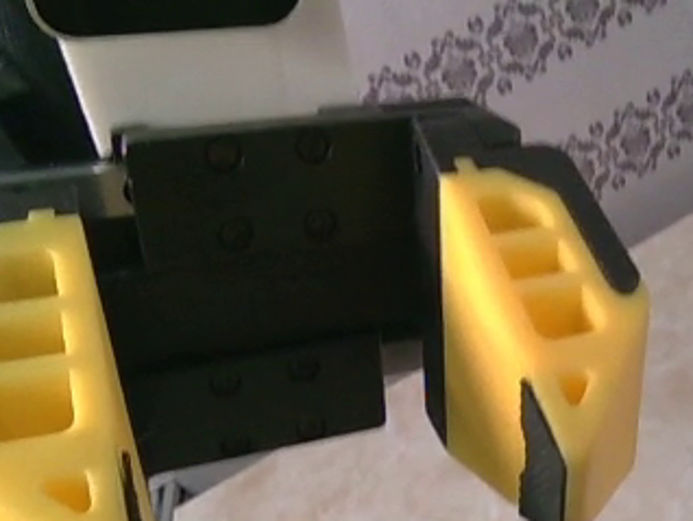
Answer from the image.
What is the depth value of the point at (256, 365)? 0.176 m
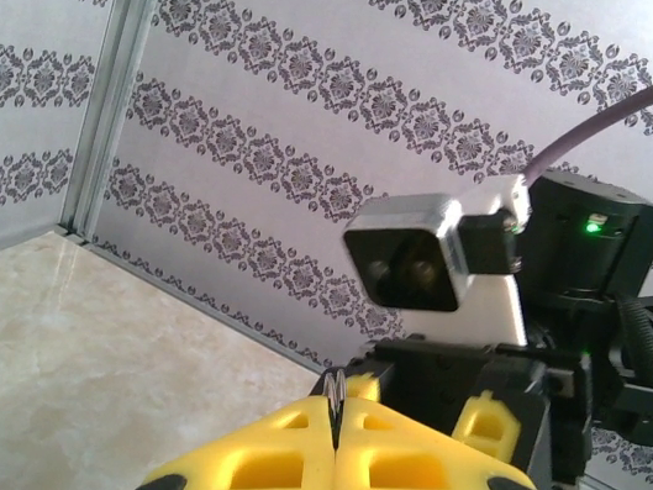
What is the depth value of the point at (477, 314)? 0.195 m
